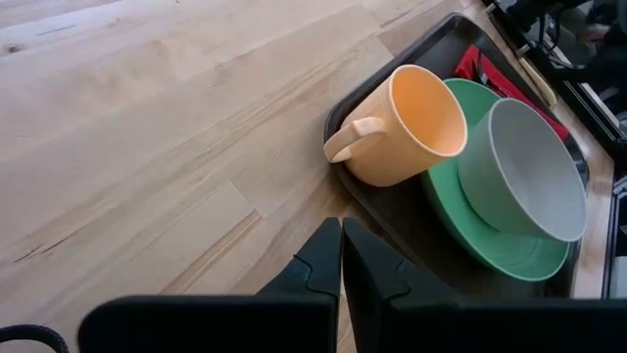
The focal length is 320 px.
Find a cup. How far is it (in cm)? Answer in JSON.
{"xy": [404, 131], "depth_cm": 24.5}
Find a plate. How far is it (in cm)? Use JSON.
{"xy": [523, 256], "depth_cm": 37.0}
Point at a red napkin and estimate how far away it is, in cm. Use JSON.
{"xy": [466, 68], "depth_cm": 48.8}
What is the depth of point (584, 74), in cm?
62.5
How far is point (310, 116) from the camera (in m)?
0.320
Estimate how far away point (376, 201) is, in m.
0.318
